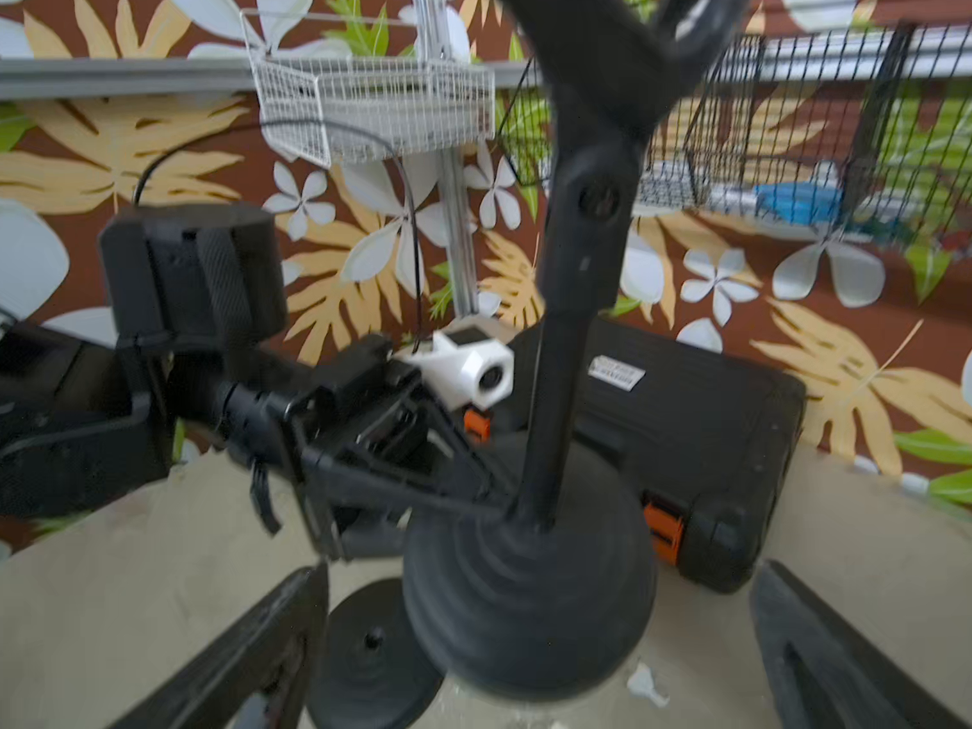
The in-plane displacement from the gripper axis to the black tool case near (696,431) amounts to 6.4 in right and 7.2 in down.
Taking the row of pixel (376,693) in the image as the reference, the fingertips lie above it.
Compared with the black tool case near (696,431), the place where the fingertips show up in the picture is lower.
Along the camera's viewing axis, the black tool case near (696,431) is 17.4 in out.
